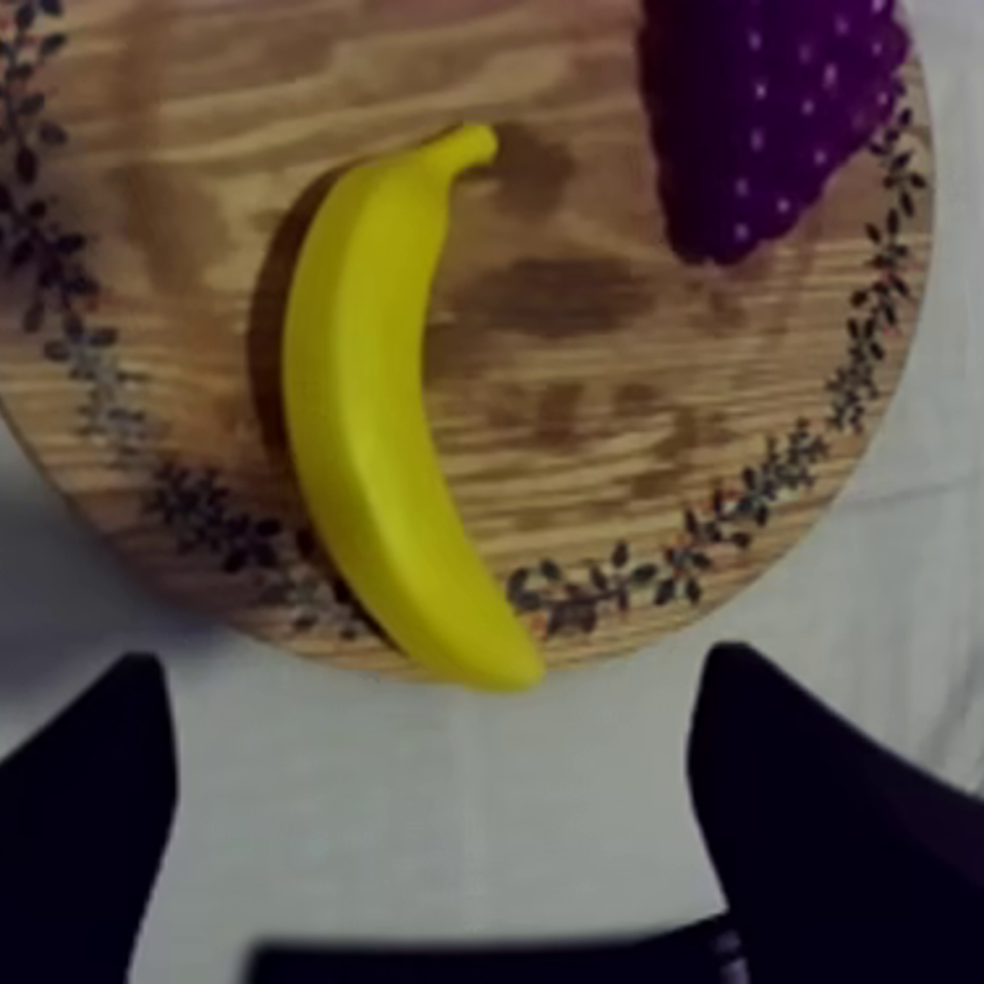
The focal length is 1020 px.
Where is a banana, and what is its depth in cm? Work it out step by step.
Location: (375, 490)
Edge pixels: (379, 157), (425, 668)
Apparent size = sqrt((425 - 379)^2 + (668 - 157)^2) = 513 px
Actual size: about 13.9 cm
Distance = focal length * actual size / apparent size = 1020 * 13.9 / 513 = 27.6 cm
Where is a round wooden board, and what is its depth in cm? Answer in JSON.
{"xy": [663, 391], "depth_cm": 31.6}
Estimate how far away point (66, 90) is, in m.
0.243
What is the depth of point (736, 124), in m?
0.285
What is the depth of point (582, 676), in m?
0.327
